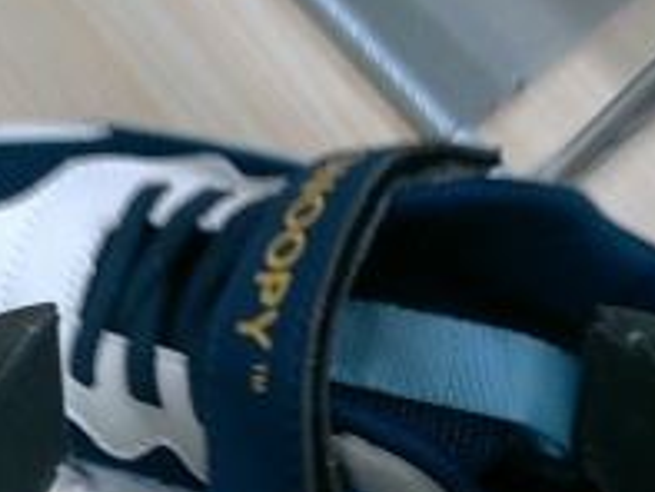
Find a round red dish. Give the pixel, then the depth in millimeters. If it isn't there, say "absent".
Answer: absent
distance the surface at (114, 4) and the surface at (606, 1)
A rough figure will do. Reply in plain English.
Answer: My estimate is 157 mm.
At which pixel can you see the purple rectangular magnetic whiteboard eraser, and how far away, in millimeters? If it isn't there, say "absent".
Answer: absent
